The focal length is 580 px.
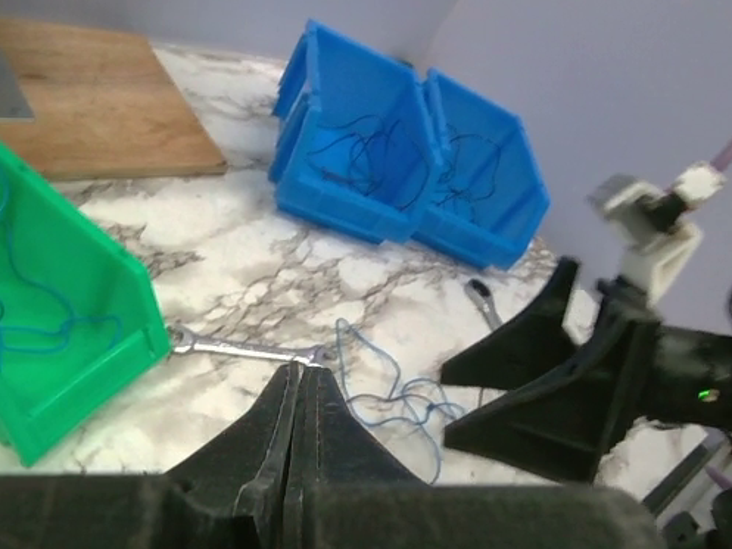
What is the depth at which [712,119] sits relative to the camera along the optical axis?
741mm

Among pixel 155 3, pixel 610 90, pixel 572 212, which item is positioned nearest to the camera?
pixel 155 3

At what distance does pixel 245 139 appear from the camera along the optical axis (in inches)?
25.99

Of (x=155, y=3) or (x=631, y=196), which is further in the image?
(x=155, y=3)

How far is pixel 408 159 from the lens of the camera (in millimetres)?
654

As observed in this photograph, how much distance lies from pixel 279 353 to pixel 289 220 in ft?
0.585

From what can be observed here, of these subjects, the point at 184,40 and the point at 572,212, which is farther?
the point at 572,212

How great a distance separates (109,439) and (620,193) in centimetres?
34.2

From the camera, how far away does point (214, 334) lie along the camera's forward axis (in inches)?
17.95

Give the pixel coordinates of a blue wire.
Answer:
(388, 399)

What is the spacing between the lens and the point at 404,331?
0.579m

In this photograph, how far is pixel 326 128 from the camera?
0.760 metres

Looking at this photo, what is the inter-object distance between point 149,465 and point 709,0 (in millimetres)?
802

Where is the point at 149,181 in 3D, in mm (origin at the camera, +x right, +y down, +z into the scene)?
(-203, -87, 534)

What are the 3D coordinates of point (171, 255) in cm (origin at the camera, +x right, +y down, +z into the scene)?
(-16.8, -1.6, 48.9)

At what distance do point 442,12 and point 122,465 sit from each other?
86.6cm

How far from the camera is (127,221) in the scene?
19.25 inches

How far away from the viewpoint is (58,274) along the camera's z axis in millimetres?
387
